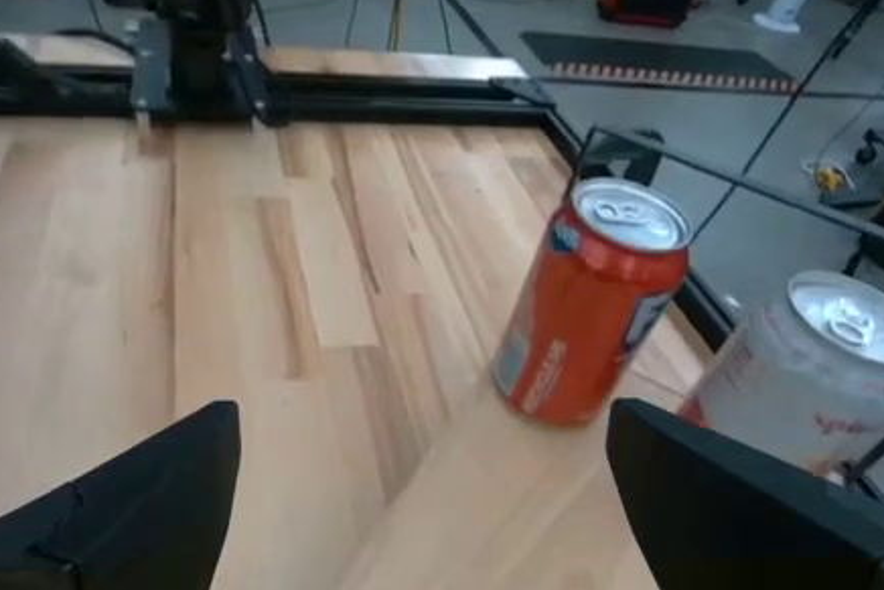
1. If the silver-topped can at pixel (809, 384) were nudged slightly to the left in the image, would the gap between it and the orange can at pixel (607, 274) in the photo shrink?
yes
2. For someone standing across from the camera and looking straight back at it, is the orange can at pixel (607, 274) to the left or right of the silver-topped can at pixel (809, 384)?
right
